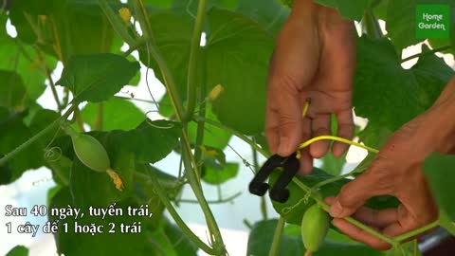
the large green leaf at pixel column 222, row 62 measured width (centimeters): 16.8
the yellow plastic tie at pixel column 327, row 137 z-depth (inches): 42.7
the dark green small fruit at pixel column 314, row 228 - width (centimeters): 2.6
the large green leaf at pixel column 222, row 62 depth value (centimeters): 130.4
